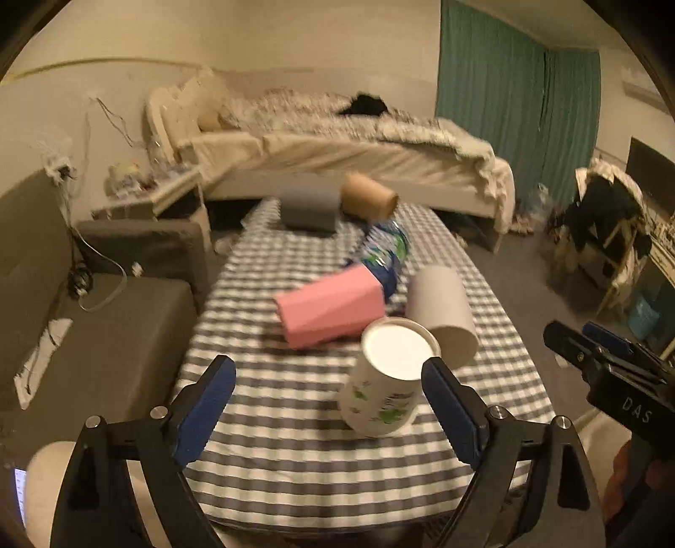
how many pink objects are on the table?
Just one
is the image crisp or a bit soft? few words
A bit soft
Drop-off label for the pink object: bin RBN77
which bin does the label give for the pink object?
The pink object goes in bin RBN77.
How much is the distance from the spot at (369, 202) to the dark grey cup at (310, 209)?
Just about 0.104m.
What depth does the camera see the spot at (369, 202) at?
It's roughly 0.424m from the lens.
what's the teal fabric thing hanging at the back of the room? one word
Curtain
